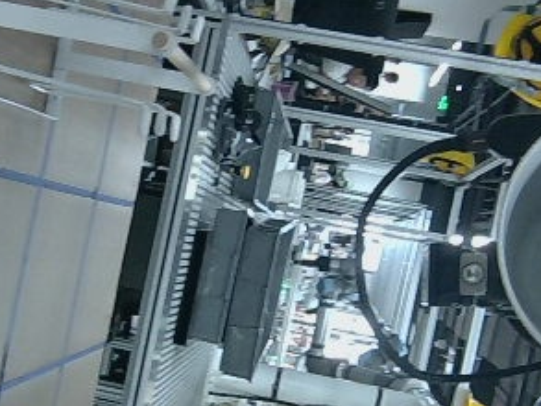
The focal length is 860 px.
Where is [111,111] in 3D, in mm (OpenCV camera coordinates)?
(-220, -126, 1183)

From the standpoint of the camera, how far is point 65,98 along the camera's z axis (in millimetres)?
992

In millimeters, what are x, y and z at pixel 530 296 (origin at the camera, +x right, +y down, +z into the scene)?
(121, 44, 407)

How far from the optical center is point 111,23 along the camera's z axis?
27.74 inches

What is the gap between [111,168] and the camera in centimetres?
123.8

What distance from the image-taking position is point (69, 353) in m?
1.203

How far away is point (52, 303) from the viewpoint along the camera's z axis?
1081mm

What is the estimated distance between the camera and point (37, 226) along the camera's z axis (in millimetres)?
974

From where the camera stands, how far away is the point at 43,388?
3.618 ft

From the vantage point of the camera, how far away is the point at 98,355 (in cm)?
136.4

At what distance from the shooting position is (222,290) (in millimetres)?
2088

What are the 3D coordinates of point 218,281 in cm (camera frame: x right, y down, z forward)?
(-12.7, 19.3, 209.0)
